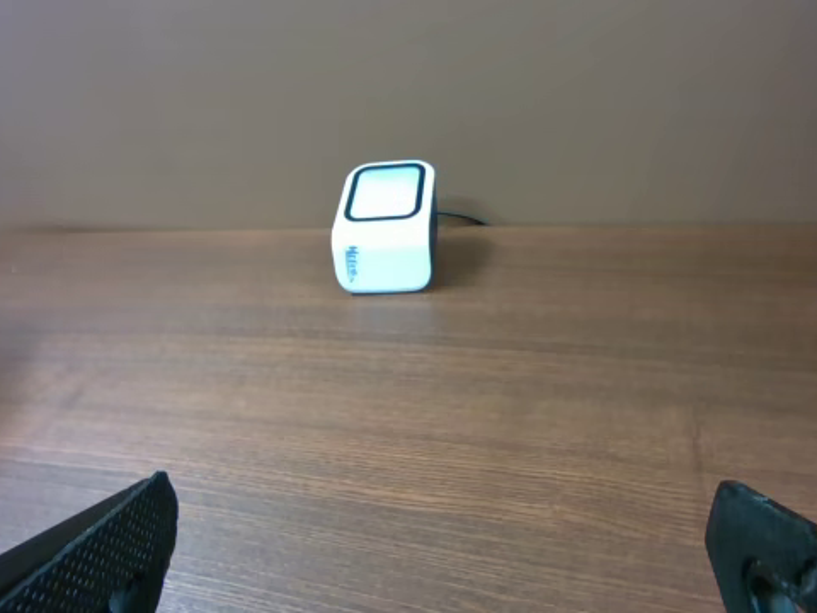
the white scanner located at (385, 220) - width: 0.093 m
the white scanner located at (385, 220) depth: 0.496 m
